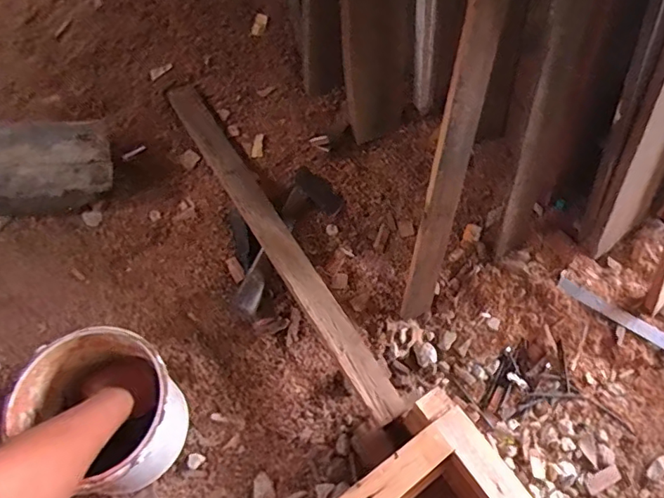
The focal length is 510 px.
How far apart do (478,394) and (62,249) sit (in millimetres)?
744

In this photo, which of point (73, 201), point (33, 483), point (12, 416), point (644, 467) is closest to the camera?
point (33, 483)

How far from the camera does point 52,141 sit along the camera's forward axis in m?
0.87

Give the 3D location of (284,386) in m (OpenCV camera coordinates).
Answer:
(-0.075, 0.218, 0.845)

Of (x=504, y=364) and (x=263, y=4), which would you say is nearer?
(x=504, y=364)

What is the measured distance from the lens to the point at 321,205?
0.95 m

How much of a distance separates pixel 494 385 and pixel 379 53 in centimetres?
64.5

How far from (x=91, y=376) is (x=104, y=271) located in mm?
203

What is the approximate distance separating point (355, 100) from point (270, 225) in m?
0.32

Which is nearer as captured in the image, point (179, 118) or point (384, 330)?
point (384, 330)

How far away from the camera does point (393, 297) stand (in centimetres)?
92.9

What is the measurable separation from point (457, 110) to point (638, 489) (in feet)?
2.06

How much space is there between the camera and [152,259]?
0.91 meters

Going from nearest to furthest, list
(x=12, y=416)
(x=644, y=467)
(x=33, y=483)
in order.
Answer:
(x=33, y=483)
(x=12, y=416)
(x=644, y=467)

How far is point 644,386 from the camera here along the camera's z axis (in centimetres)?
84.6

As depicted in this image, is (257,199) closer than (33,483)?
No

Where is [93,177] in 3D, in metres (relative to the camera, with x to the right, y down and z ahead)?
(-0.402, -0.123, 0.882)

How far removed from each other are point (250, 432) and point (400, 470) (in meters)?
0.26

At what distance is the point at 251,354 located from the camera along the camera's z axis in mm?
858

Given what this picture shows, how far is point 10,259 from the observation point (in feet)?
2.94

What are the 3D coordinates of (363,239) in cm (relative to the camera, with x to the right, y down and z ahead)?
(6.0, -1.9, 94.8)

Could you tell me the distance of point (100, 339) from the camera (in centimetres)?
69.8

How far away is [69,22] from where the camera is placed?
1.06 meters
